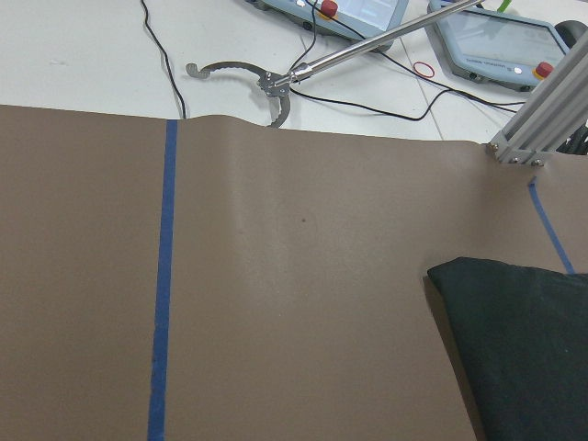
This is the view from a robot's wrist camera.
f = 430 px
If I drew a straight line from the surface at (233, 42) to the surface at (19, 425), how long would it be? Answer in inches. 23.9
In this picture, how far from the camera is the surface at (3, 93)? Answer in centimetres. 53.2
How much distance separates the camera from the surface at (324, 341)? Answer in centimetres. 33.4
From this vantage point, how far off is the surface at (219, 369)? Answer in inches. 12.0
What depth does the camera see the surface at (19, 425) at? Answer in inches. 10.2
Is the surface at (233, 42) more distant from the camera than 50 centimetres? Yes
